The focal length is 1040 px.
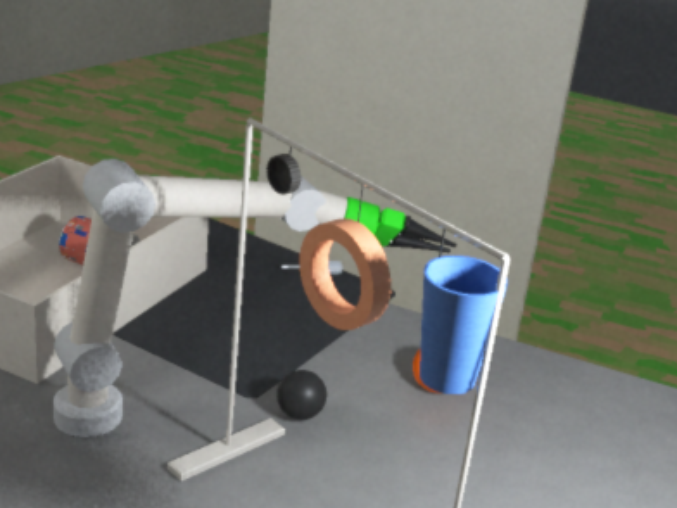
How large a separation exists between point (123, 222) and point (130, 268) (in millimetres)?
330

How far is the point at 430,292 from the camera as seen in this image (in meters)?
0.92

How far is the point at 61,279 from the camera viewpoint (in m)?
1.66

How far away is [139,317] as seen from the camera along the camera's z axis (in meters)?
1.59

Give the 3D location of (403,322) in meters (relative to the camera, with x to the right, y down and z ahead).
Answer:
(0.103, 0.108, 1.658)

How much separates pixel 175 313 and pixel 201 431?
0.29m

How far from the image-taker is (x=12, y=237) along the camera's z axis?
174.7 centimetres

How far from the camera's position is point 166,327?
157.4cm

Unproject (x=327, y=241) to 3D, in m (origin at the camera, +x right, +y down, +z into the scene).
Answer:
(-0.011, -0.013, 1.056)

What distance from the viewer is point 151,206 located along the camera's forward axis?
1.23m

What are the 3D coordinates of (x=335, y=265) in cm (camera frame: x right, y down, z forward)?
(-0.4, 1.9, 175.9)

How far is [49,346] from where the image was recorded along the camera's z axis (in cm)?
141.7

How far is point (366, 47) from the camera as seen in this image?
2.87m

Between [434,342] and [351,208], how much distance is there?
56.8 centimetres

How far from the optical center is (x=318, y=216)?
147.8 cm

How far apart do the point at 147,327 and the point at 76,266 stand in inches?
8.29
